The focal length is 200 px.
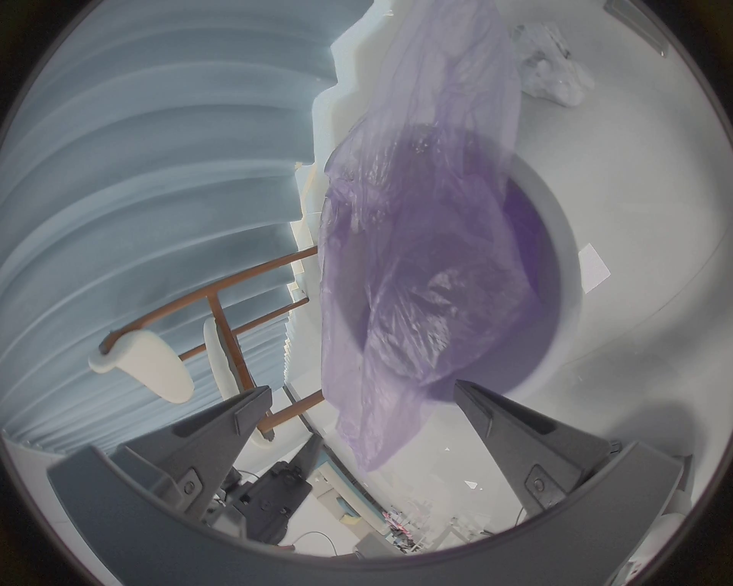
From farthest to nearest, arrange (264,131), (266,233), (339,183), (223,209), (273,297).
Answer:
(273,297)
(266,233)
(223,209)
(264,131)
(339,183)

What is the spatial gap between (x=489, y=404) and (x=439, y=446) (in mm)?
765

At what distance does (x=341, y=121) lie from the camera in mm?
387

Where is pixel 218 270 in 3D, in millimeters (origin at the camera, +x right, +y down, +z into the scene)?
(-487, -79, 569)

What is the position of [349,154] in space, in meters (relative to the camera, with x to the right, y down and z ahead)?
(-0.010, -0.100, 0.124)

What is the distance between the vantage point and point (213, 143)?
11.53 inches

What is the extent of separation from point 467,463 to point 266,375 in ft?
6.618

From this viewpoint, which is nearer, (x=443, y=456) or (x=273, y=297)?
(x=443, y=456)

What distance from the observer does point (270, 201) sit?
533 mm

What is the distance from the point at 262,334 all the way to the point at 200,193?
0.965 metres

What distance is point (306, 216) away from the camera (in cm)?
65.6

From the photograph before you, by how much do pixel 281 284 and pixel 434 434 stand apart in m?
0.860

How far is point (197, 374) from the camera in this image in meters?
1.023

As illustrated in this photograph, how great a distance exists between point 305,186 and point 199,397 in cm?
200.4

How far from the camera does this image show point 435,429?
0.569 metres

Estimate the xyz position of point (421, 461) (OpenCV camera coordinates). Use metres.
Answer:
(0.263, 0.765, 0.718)

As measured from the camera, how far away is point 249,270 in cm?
51.9

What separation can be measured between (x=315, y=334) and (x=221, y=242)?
0.649m

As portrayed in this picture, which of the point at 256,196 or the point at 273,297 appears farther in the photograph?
the point at 273,297

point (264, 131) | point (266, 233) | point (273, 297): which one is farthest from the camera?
point (273, 297)

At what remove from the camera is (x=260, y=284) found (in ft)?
2.585

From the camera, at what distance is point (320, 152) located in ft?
1.589

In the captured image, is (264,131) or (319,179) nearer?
(264,131)
